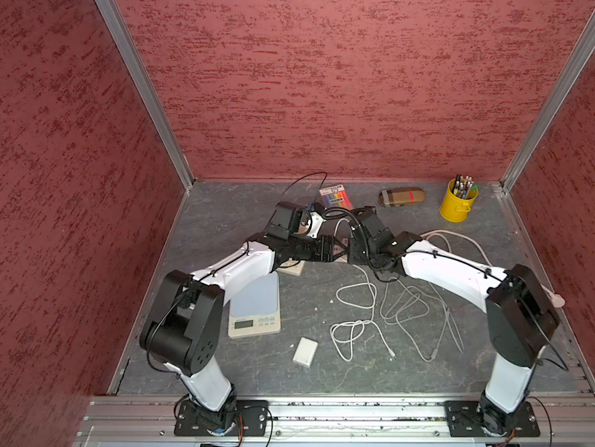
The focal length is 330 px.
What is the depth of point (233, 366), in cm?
82.9
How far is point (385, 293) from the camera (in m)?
0.94
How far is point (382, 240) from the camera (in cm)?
70.7
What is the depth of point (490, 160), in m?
1.19
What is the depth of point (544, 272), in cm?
106.0
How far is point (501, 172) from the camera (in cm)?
124.1
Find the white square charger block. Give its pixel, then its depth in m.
(304, 355), 0.825 m
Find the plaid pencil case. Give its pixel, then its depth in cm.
(408, 196), 114.5 cm
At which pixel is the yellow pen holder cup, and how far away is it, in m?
(459, 195), 1.022 m
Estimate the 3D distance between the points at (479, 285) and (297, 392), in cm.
52.4
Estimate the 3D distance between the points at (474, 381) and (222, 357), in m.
0.63
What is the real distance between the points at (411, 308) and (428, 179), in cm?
54.1
